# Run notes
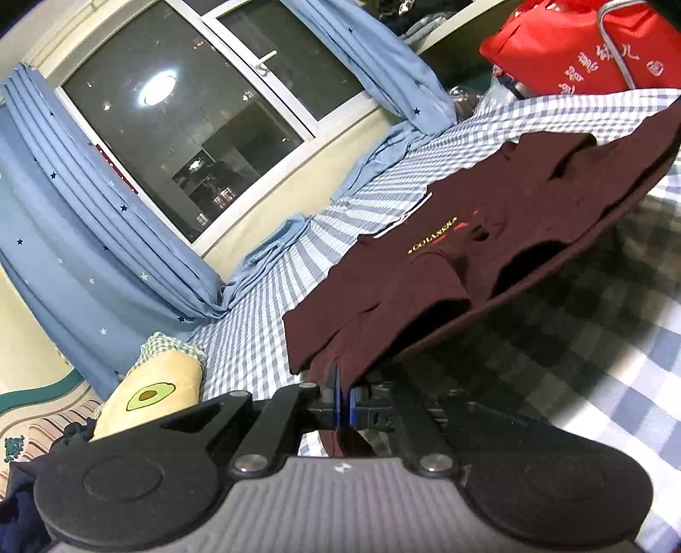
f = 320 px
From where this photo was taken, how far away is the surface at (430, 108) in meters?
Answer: 1.096 m.
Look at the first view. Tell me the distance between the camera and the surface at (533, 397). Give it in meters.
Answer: 0.199 m.
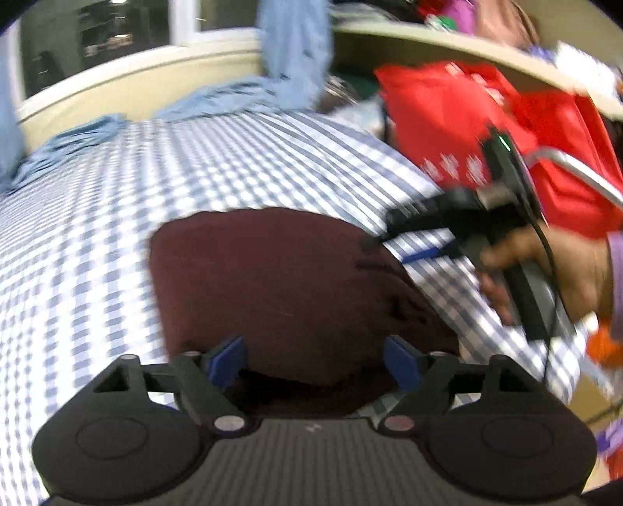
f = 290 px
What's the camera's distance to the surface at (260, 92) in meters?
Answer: 0.940 m.
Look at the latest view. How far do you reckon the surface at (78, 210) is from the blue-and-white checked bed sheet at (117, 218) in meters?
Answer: 0.158 m.
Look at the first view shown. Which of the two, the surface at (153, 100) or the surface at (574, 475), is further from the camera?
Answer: The surface at (153, 100).
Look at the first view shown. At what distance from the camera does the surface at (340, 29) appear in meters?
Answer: 1.005 m.
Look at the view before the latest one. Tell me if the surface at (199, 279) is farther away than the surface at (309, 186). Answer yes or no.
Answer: No.
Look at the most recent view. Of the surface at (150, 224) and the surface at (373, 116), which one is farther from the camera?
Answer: The surface at (373, 116).
